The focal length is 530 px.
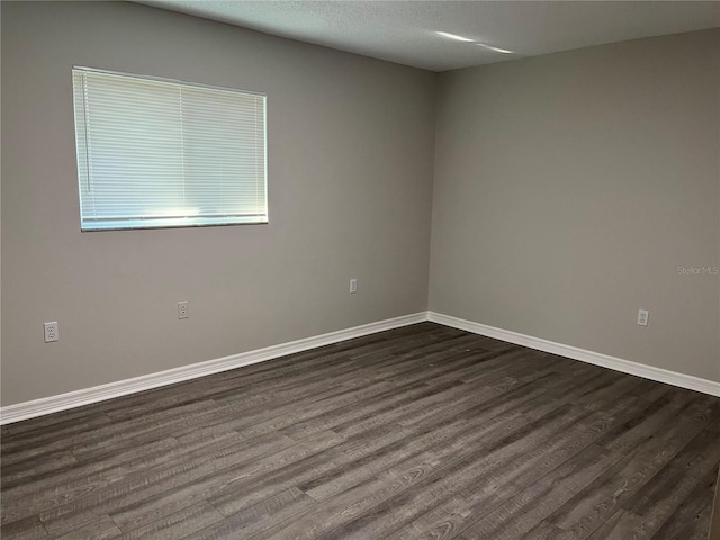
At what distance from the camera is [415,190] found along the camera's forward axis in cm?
497

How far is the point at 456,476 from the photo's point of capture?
99.3 inches

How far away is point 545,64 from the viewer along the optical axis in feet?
13.7

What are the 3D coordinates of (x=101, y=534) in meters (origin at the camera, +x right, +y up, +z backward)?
(-1.01, -1.04, -2.06)

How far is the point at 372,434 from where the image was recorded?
2.91 m

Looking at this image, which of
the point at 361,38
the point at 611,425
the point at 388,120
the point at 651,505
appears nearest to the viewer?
the point at 651,505

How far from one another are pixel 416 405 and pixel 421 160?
252cm

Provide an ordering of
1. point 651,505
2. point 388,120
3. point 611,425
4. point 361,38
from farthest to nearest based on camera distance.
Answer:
point 388,120 > point 361,38 > point 611,425 > point 651,505

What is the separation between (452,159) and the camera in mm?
4934

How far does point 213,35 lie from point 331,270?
1960mm

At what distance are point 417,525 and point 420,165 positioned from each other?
3482 millimetres

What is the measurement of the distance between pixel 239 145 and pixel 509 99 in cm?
230

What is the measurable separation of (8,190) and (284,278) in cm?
189

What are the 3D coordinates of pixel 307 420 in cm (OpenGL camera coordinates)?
(-31, -88, -307)

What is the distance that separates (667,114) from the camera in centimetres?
359

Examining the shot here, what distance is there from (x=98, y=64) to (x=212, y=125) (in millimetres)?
775

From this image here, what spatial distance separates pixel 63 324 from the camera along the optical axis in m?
3.08

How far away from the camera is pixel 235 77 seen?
3.61 m

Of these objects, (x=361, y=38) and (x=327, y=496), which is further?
(x=361, y=38)

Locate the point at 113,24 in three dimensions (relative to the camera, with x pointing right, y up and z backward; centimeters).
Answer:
(-142, 141, -303)

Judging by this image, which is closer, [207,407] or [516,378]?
[207,407]

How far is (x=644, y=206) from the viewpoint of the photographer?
12.3 feet

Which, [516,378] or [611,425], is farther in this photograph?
[516,378]
